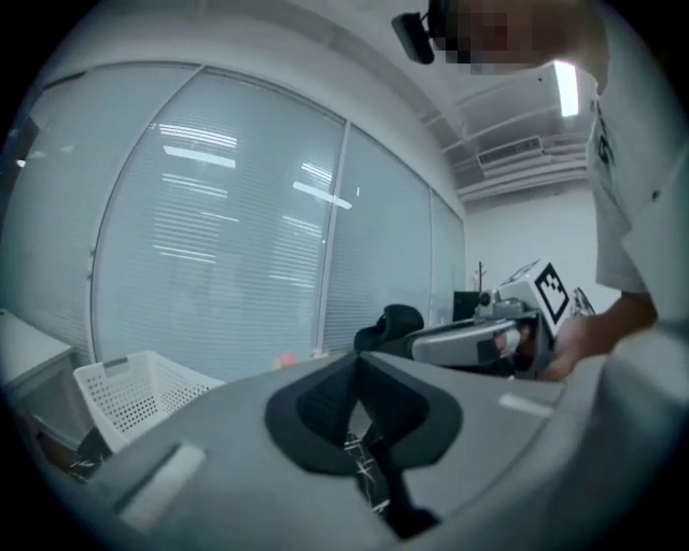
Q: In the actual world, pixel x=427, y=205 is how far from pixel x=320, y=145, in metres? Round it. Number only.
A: 1.20
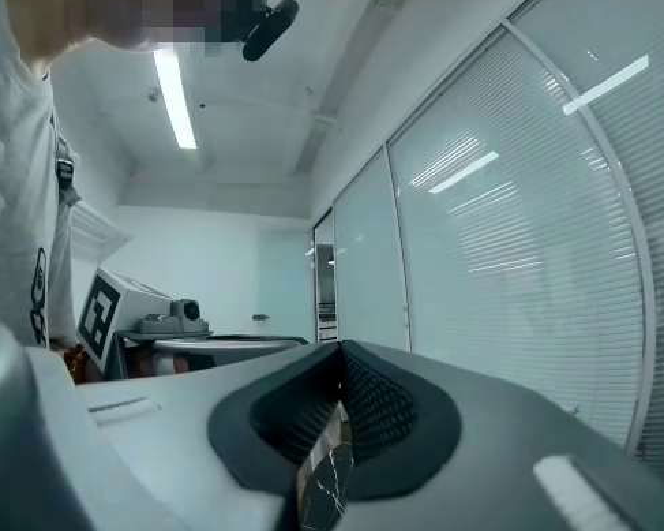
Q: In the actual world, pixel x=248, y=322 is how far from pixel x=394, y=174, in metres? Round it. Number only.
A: 2.59
